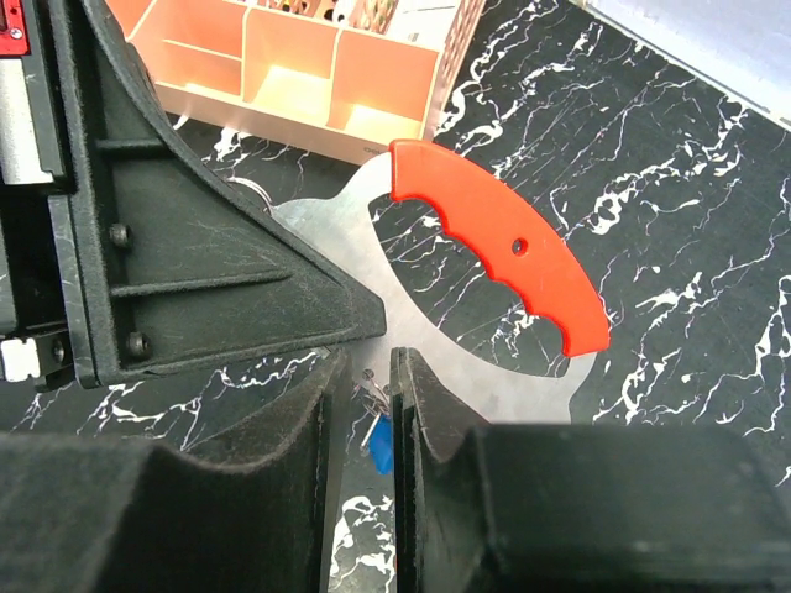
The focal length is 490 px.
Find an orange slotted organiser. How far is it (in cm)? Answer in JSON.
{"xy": [267, 68], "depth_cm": 44.1}
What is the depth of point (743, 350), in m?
0.375
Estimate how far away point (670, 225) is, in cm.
41.1
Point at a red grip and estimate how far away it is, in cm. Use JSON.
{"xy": [523, 253], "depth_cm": 17.5}
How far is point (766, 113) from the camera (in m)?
0.444
